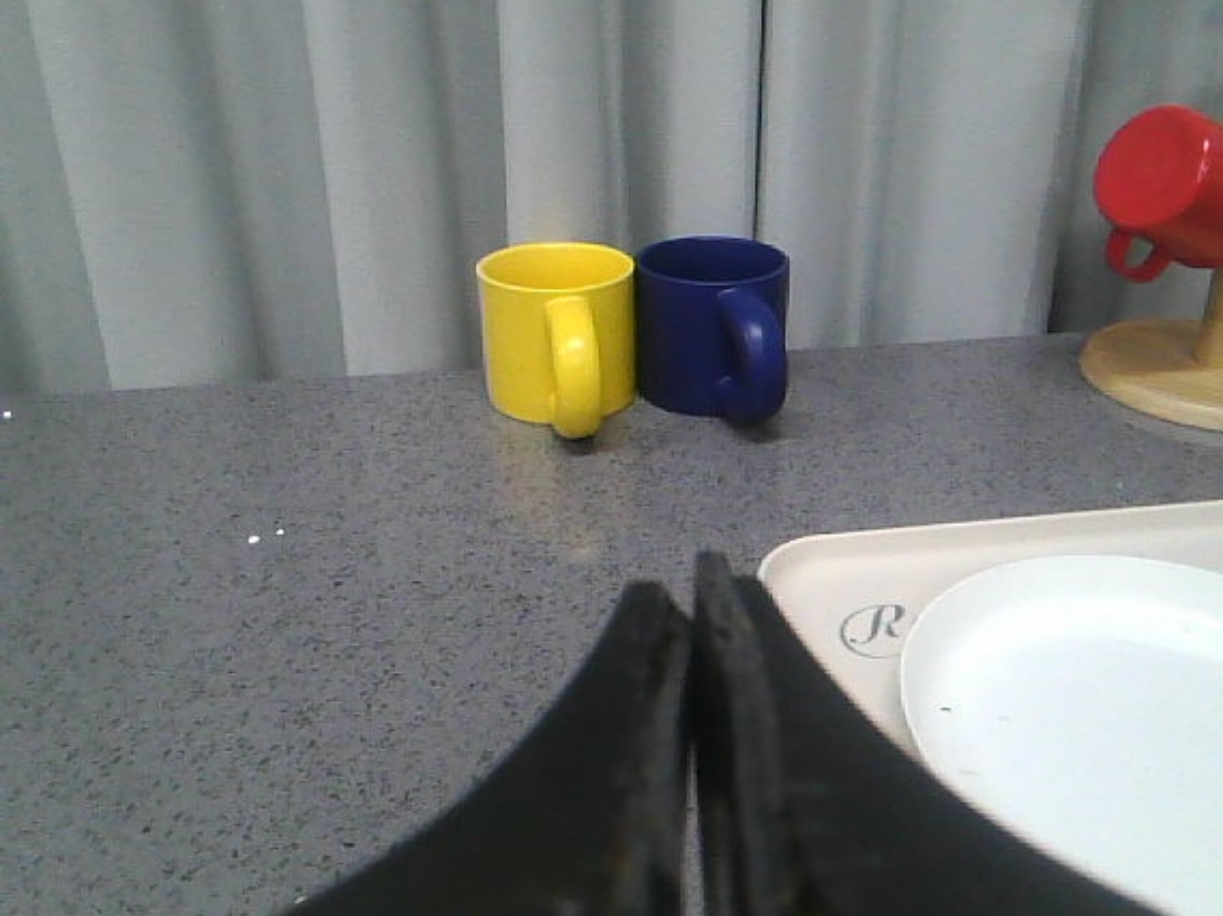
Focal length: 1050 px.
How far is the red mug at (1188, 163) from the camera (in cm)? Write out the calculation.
Real size ≈ 8.7 cm
Edges: (1177, 105), (1208, 267)
Size in the image = √((1208 − 1177)² + (267 − 105)²) = 165 px
Distance = focal length × real size ÷ size in the image = 1050 × 8.7 ÷ 165 = 55.4 cm
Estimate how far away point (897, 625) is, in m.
0.424
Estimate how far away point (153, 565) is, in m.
0.468
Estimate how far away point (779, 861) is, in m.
0.071
